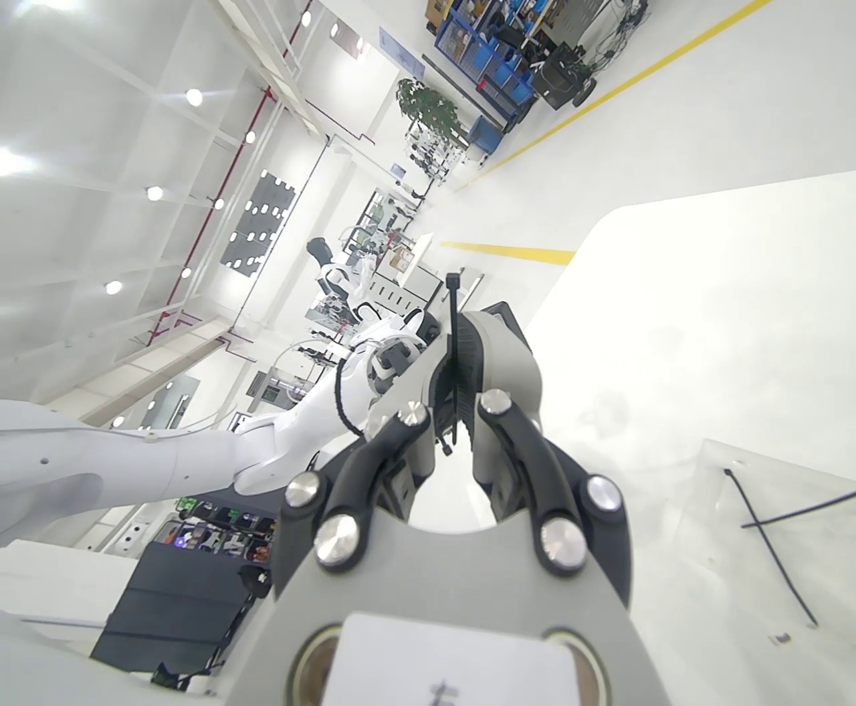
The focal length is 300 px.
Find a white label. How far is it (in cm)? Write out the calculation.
Pixel: (388, 660)
Edges: (334, 659), (572, 659)
Span in pixels = 572 - 334 = 238 px
Physical span ~ 3.5 cm
Distance = focal length * physical span / span in pixels = 300 * 3.5 / 238 = 4.4 cm
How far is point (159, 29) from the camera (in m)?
3.548
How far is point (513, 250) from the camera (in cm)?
255.9
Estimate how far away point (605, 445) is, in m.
0.355
